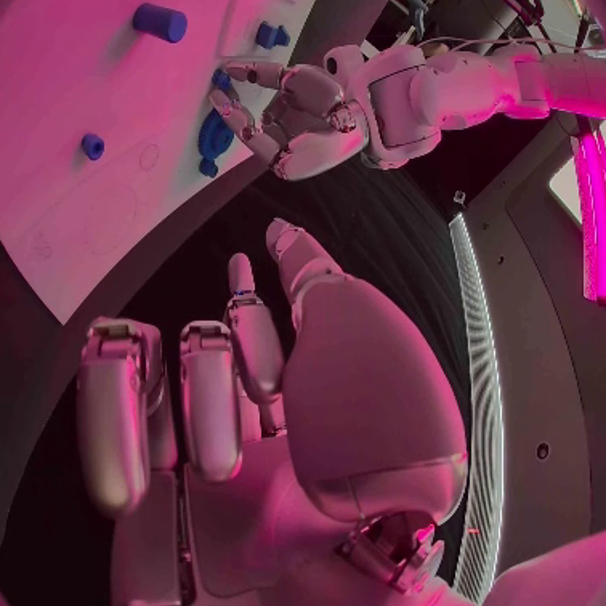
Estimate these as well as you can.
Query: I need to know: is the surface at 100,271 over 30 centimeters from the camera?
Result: no
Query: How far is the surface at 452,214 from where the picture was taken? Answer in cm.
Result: 285.2 centimeters
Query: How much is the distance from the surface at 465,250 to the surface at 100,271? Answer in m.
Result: 3.358 meters
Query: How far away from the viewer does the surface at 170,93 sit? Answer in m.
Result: 0.135 meters
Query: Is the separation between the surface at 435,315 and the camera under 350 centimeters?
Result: yes
